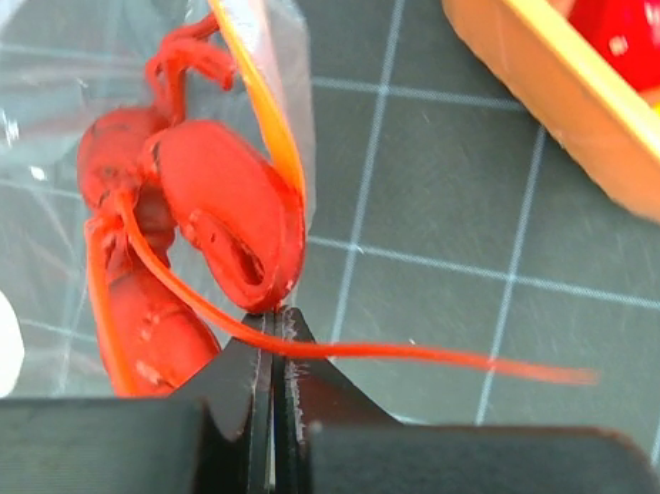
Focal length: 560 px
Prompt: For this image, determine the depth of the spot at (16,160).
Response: 43.0 cm

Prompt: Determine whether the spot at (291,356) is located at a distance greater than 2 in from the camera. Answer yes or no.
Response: yes

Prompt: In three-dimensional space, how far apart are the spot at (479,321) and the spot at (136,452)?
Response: 35.9 cm

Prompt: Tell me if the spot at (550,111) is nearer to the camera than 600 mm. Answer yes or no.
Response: yes

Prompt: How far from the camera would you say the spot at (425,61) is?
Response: 37.8 cm

